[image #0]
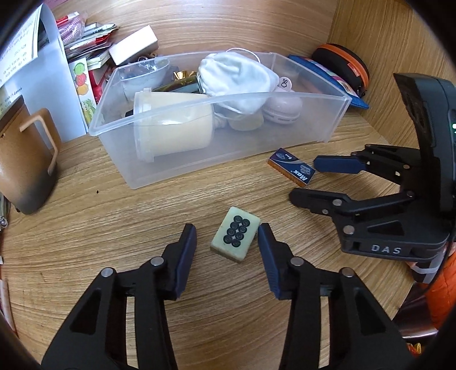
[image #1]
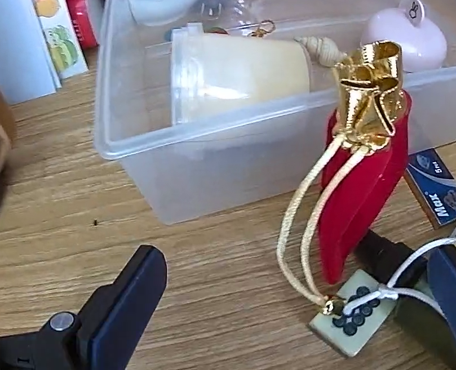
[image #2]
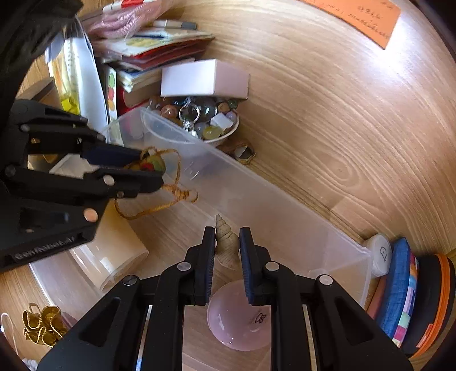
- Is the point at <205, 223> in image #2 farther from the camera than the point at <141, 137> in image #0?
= Yes.
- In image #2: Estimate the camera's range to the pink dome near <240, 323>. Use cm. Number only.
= 9.5
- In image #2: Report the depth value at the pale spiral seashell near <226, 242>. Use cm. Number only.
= 12.0
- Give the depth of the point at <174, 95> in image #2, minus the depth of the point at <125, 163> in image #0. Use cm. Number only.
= 4.2
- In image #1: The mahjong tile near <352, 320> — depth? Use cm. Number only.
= 13.2
